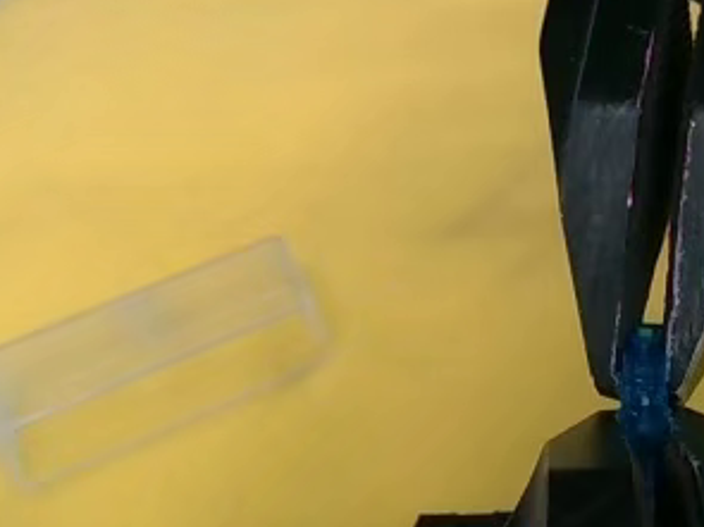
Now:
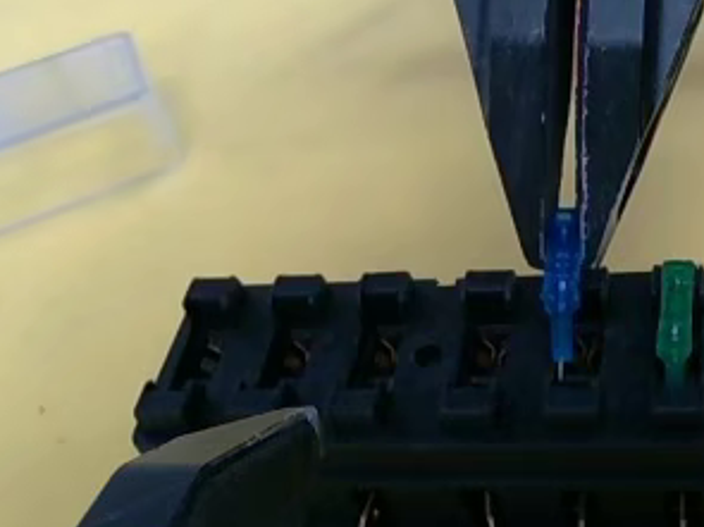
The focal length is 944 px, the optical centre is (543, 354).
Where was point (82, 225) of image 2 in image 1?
[253, 420]
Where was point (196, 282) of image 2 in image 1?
[422, 518]
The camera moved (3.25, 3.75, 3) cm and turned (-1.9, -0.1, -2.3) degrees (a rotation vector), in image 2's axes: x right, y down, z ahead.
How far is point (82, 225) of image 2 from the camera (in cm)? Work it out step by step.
Match in image 1: (253, 420)
Lens distortion: small
Corrected for the turn = (253, 420) rotated by (1.9, 0.1, 2.3) degrees = (253, 377)
Shift in x = 253 - 82 = 171 px
Pixels from centre = 253 - 543 = -290 px
Depth = (focal length * move right - pixels from centre * move ahead) / shift = (944 * 3.25 - (-290) * 3) / 171 = (3068 - (-870)) / 171 = 3938 / 171 = 23.0 cm
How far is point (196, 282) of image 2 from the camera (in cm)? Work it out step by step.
Match in image 1: (422, 518)
Lens distortion: small
Corrected for the turn = (422, 518) rotated by (1.9, 0.1, 2.3) degrees = (418, 481)
Shift in x = 418 - 196 = 222 px
Pixels from centre = 418 - 543 = -125 px
Depth = (focal length * move right - pixels from centre * move ahead) / shift = (944 * 3.25 - (-125) * 3) / 222 = (3068 - (-375)) / 222 = 3443 / 222 = 15.5 cm
